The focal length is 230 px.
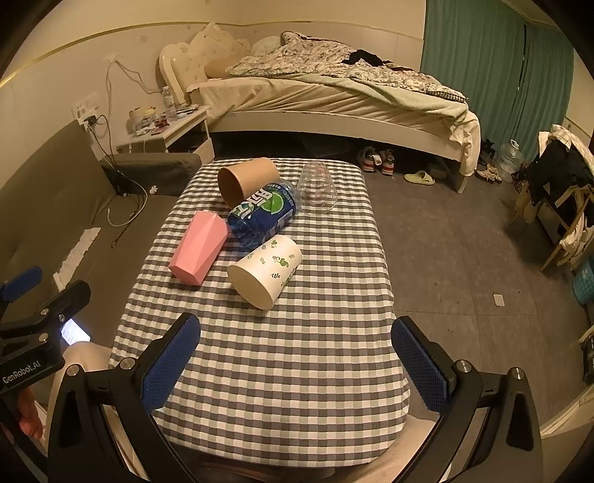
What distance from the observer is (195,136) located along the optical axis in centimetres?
123.2

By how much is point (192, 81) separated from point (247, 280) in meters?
1.66

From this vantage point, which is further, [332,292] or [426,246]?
[426,246]

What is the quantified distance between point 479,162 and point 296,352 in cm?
255.7

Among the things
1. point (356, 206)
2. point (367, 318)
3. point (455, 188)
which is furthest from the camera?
point (455, 188)

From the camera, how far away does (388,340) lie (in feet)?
0.84

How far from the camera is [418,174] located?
140.3cm

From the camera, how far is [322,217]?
39.7 centimetres

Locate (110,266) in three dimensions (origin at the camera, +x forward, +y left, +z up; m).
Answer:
(0.565, 0.612, -0.058)

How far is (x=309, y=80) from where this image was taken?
3.530ft

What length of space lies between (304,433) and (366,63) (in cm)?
198.2

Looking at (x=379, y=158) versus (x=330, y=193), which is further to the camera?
(x=379, y=158)

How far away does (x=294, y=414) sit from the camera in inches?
7.97

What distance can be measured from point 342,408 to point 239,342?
14.5cm

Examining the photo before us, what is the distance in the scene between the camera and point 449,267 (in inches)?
37.49

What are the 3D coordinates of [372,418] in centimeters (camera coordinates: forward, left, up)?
(19.5, -8.4, -18.9)

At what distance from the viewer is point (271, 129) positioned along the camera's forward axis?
50.84 inches

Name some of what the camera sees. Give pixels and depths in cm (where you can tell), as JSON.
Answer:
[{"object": "brown paper cup", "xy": [245, 180], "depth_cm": 35.0}, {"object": "blue bottle", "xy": [262, 217], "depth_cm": 31.7}, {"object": "bed", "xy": [334, 100], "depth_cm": 111.5}, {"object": "clear glass cup", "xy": [317, 188]}, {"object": "pink faceted cup", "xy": [199, 253], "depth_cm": 28.6}]
